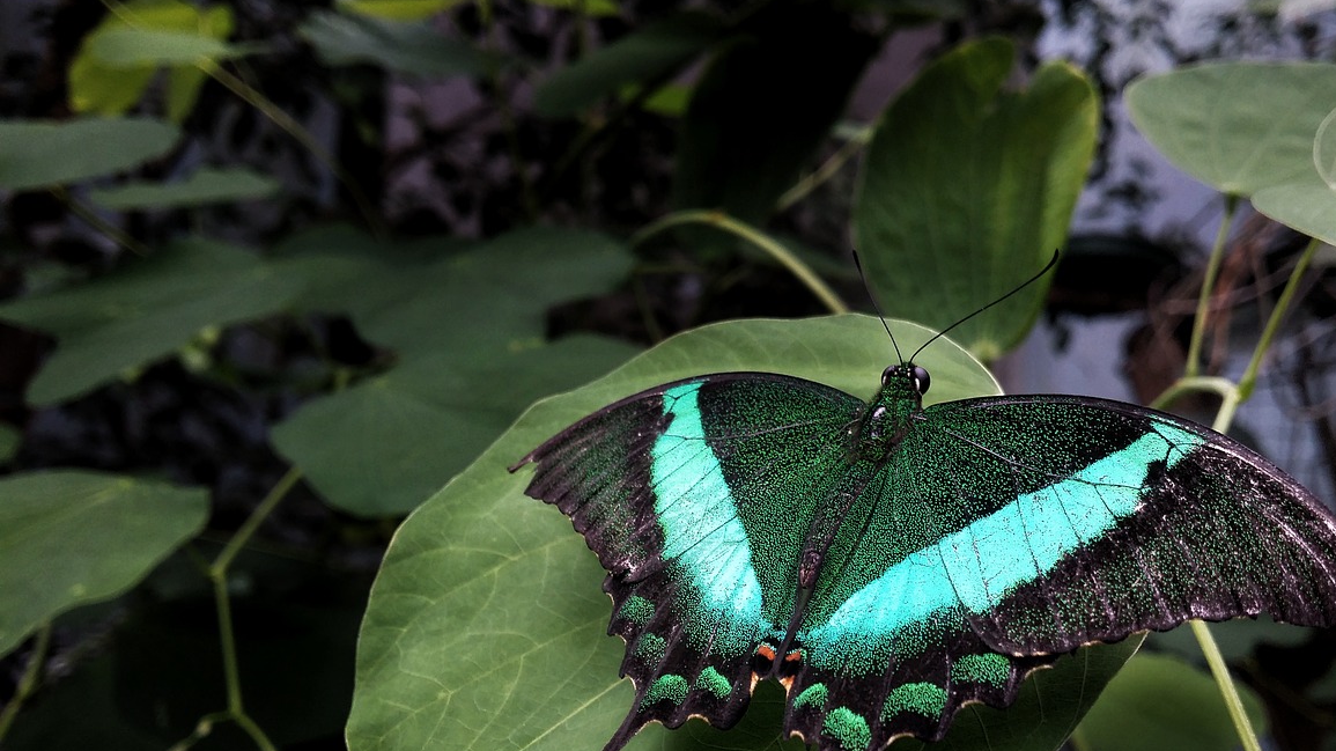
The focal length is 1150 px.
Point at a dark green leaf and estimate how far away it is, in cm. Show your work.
Location: (973, 190)
Edges: (929, 323), (1011, 45)
Size in pixels = √((1011 − 929)² + (323 − 45)²) = 290 px
Real size ≈ 3.7 cm
Distance = focal length × real size / size in pixels = 1150 × 3.7 / 290 = 14.7 cm
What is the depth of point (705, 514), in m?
0.10
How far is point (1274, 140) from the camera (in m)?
0.13
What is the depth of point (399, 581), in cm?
10.5
